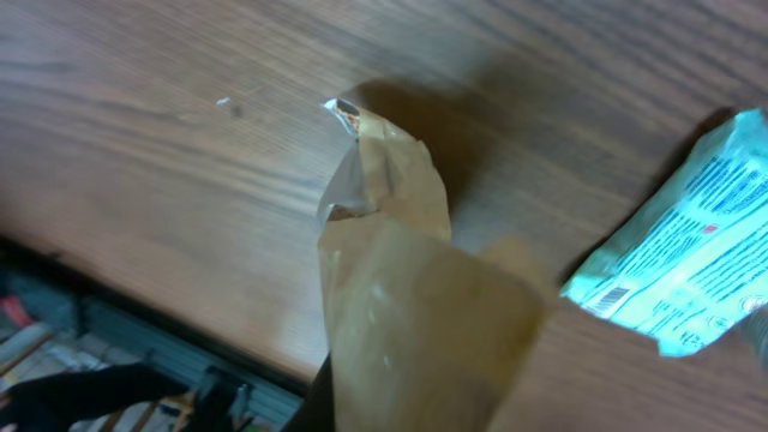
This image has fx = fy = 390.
The separation between the fingertips and the small teal plastic packet at (x=673, y=280) measures 177 mm.
